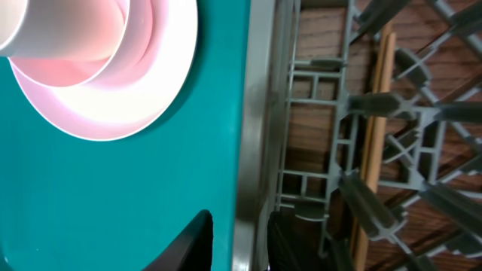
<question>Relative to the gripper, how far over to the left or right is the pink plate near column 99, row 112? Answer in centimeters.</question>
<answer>Left: 13 centimeters</answer>
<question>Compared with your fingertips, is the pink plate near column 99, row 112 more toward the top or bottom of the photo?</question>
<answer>Top</answer>
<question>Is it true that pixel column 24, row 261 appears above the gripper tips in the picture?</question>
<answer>No</answer>
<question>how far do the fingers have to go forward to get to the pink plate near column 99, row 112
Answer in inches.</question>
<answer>About 5 inches</answer>
